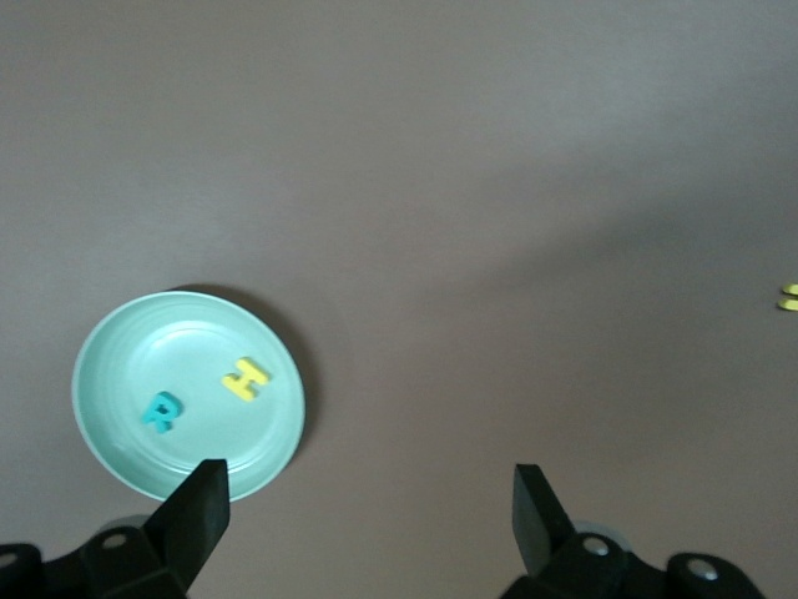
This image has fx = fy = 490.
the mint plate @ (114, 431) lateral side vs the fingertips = left
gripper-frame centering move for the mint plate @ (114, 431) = left: 0.254 metres, down: 0.077 metres
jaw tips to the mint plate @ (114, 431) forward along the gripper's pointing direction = 0.268 metres
